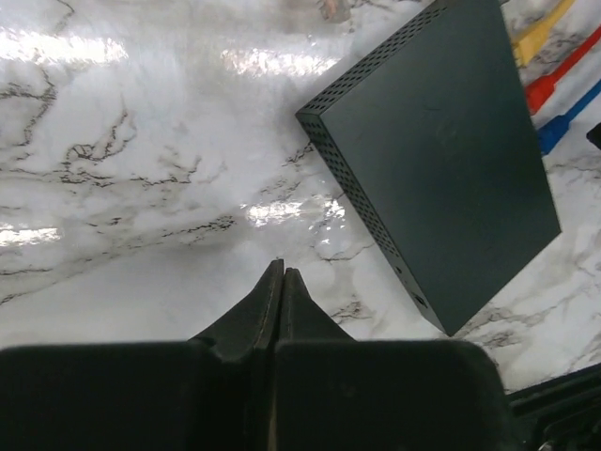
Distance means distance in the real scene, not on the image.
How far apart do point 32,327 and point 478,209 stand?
21.5cm

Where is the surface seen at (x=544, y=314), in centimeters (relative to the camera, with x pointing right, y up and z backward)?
(19.8, -6.9, -29.9)

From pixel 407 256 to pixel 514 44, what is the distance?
0.389 ft

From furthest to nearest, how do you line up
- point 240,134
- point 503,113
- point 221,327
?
point 503,113 > point 240,134 > point 221,327

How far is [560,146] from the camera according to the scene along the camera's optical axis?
0.241 m

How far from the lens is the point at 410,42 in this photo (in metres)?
0.148

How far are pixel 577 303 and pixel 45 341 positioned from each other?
381 mm

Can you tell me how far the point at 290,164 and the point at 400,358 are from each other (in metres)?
0.140

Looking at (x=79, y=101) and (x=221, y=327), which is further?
(x=79, y=101)

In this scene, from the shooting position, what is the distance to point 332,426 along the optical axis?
3.5cm

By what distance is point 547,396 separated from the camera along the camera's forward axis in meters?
0.345

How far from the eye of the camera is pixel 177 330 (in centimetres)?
17.6

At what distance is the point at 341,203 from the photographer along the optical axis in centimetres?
18.9

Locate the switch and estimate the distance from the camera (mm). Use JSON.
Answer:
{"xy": [441, 160], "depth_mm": 173}

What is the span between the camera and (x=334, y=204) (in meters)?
0.188

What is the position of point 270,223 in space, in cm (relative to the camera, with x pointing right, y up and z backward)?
(-1.5, 0.3, -17.7)

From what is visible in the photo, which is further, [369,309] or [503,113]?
[369,309]

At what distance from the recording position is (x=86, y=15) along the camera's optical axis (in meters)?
0.125
